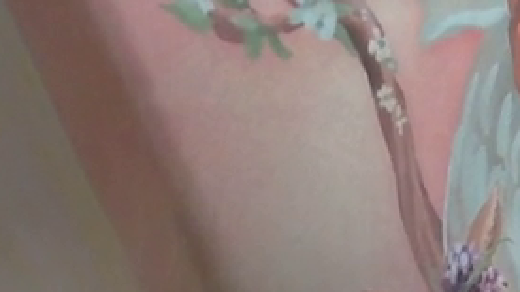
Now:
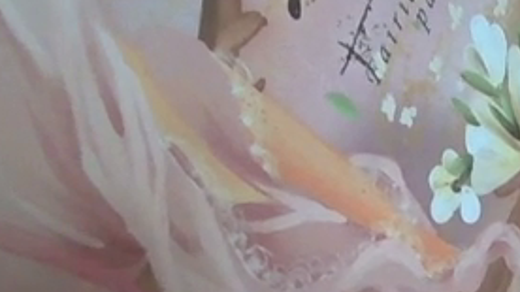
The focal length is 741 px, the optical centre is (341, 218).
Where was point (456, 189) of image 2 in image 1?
moved
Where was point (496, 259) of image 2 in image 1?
moved
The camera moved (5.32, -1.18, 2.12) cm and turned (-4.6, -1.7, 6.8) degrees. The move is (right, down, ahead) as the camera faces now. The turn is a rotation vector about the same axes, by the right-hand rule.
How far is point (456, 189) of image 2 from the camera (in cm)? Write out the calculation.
Same point in image 1: it moved, so can't triangulate
Estimated depth ≈ 11.3 cm
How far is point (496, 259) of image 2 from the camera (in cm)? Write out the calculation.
Same point in image 1: it moved, so can't triangulate
Estimated depth ≈ 11.9 cm
